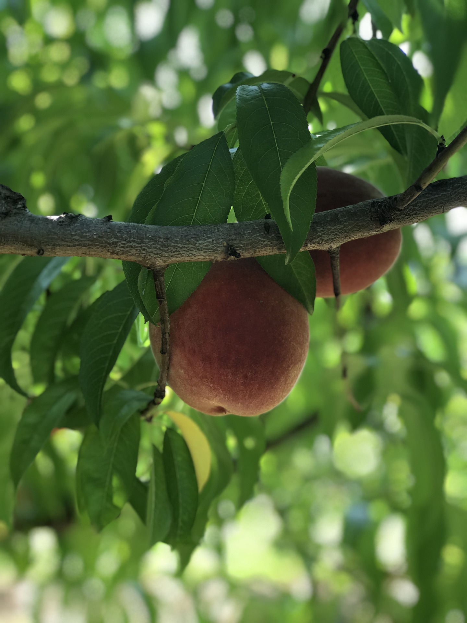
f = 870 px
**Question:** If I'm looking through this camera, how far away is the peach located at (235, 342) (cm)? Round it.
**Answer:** ~40cm

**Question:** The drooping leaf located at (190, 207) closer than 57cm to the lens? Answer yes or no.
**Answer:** yes

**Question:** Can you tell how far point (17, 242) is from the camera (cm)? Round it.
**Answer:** ~35cm

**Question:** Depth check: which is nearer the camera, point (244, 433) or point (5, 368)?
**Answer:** point (5, 368)

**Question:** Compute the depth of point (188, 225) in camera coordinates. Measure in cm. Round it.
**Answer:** ~36cm

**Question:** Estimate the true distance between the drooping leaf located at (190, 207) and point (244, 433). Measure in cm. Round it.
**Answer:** ~21cm

